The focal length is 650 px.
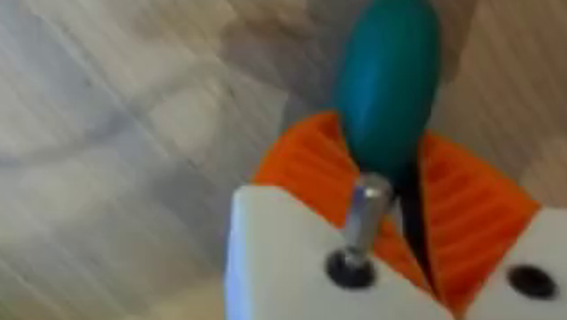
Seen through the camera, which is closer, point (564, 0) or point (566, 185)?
point (564, 0)

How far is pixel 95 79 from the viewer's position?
20.7cm

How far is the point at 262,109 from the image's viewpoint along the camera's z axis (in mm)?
218

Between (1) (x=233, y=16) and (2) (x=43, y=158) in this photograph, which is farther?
(2) (x=43, y=158)

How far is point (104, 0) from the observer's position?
7.52 inches

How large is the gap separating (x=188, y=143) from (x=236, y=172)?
0.83 inches

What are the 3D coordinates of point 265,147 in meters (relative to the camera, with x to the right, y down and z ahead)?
(-0.006, -0.004, 0.228)

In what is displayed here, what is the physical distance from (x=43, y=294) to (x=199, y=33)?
137 millimetres

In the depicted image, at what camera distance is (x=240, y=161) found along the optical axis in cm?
23.1

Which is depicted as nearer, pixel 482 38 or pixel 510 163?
pixel 482 38

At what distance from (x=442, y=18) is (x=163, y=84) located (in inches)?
3.53

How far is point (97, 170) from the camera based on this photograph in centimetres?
22.9

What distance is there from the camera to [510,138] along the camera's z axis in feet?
0.761

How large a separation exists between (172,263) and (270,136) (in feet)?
0.235

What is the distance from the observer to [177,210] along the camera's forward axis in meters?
0.242

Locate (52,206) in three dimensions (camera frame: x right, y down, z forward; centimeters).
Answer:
(-8.6, 1.8, 23.8)

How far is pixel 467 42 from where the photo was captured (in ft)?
0.684

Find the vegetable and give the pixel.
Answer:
(387, 83)
